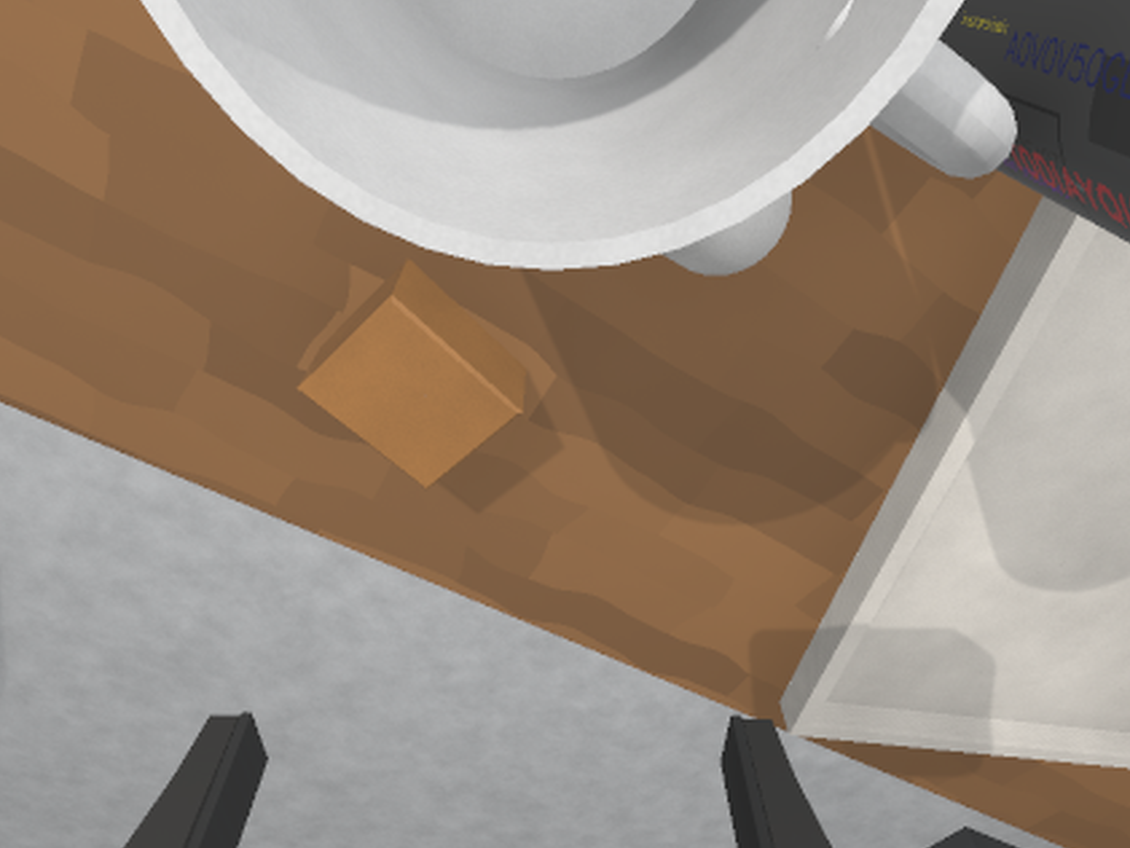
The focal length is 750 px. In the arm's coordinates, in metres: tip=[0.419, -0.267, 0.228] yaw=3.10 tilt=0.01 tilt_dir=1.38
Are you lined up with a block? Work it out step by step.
Block: pixel (417, 377)
Where the gripper would land: (525, 333)
Error right in the picture ~ -0.027 m
Error up in the picture ~ 0.000 m
Picture right, in the arm's axes = (cos(yaw), sin(yaw)) = (cos(3.10), sin(3.10)) = (-0.999, 0.042)
Picture up, in the arm's axes = (-sin(yaw), cos(yaw)) = (-0.042, -0.999)
Move = error right * picture right + error up * picture up = -0.027 * (-0.999, 0.042) + 0.000 * (-0.042, -0.999) = (0.027, -0.001) m
Goal = tip + move = (0.419, -0.267) + (0.027, -0.001) = (0.446, -0.268) m
Length of the move = sqrt(0.027**2 + (-0.001)**2) = 0.027 m
Lined up (within 0.02 m)? 0.027 >= 0.02, so no
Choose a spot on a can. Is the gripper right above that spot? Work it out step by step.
Can: pixel (1123, 95)
Where the gripper would land: (525, 333)
Error right in the picture ~ 0.072 m
Error up in the picture ~ 0.078 m
Picture right, in the arm's axes = (cos(yaw), sin(yaw)) = (cos(3.10), sin(3.10)) = (-0.999, 0.042)
Picture up, in the arm's axes = (-sin(yaw), cos(yaw)) = (-0.042, -0.999)
Move = error right * picture right + error up * picture up = 0.072 * (-0.999, 0.042) + 0.078 * (-0.042, -0.999) = (-0.075, -0.075) m
Goal = tip + move = (0.419, -0.267) + (-0.075, -0.075) = (0.344, -0.342) m
Length of the move = sqrt((-0.075)**2 + (-0.075)**2) = 0.106 m
Lined up (within 0.02 m)? 0.106 >= 0.02, so no
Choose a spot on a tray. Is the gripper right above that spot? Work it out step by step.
Tray: pixel (1056, 530)
Where the gripper would land: (525, 333)
Error right in the picture ~ 0.176 m
Error up in the picture ~ -0.069 m
Picture right, in the arm's axes = (cos(yaw), sin(yaw)) = (cos(3.10), sin(3.10)) = (-0.999, 0.042)
Picture up, in the arm's axes = (-sin(yaw), cos(yaw)) = (-0.042, -0.999)
Move = error right * picture right + error up * picture up = 0.176 * (-0.999, 0.042) + (-0.069) * (-0.042, -0.999) = (-0.173, 0.076) m
Goal = tip + move = (0.419, -0.267) + (-0.173, 0.076) = (0.246, -0.191) m
Length of the move = sqrt((-0.173)**2 + 0.076**2) = 0.189 m
Lined up (within 0.02 m)? 0.189 >= 0.02, so no
